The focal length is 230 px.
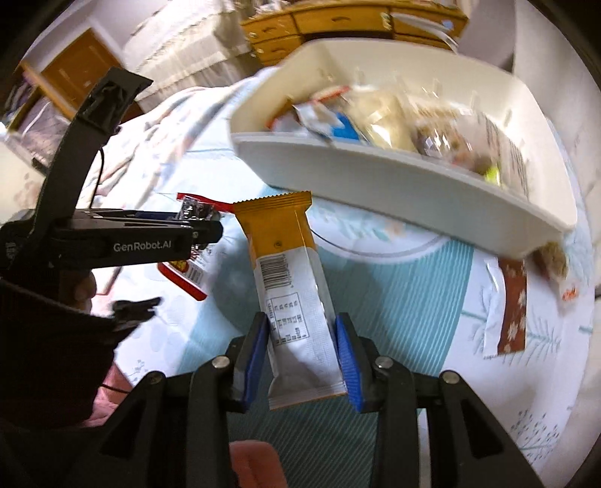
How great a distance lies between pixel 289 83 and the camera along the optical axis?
0.232m

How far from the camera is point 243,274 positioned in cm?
22.9

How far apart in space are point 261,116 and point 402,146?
0.529 ft

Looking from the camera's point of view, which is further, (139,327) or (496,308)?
(139,327)

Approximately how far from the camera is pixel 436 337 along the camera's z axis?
0.159 meters

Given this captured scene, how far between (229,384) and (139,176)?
0.855 meters

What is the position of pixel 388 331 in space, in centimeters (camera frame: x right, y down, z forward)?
(7.2, 6.0, 17.4)

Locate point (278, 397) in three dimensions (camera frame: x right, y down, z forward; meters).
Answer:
(-0.012, 0.071, 0.102)

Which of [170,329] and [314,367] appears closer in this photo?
[314,367]

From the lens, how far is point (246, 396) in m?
0.065

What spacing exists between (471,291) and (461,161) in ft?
0.361

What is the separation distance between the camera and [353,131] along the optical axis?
160 millimetres

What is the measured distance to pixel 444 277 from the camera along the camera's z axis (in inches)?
6.82

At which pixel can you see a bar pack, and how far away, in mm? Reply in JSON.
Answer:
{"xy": [293, 285], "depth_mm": 123}

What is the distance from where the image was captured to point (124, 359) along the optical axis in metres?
0.244

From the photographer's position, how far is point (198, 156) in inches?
13.23

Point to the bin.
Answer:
(394, 180)

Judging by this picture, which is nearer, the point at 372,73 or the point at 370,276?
the point at 370,276

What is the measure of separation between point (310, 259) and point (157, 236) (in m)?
0.096
